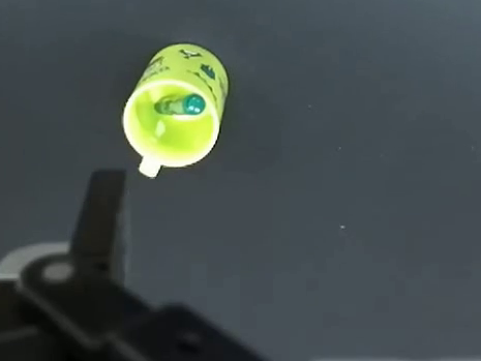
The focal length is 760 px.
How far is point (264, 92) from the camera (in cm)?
75.8
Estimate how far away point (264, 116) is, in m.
0.770
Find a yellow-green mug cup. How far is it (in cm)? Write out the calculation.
Position in the image: (174, 140)
Endpoints: (161, 168), (189, 43)
Size in pixels = sqrt((189 - 161)^2 + (168 - 43)^2) = 128 px
Actual size: about 12.4 cm
Depth = focal length * actual size / size in pixels = 760 * 12.4 / 128 = 73.6 cm
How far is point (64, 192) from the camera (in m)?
0.846
